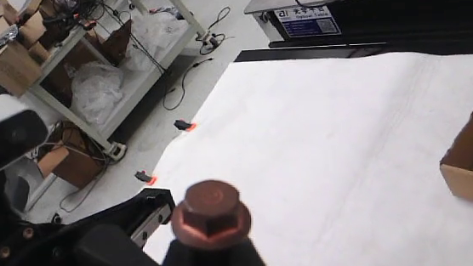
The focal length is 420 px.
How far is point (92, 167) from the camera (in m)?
2.51
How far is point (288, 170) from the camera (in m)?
0.57
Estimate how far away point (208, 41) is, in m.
2.63
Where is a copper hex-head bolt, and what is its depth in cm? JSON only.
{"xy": [211, 220], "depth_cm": 9.4}
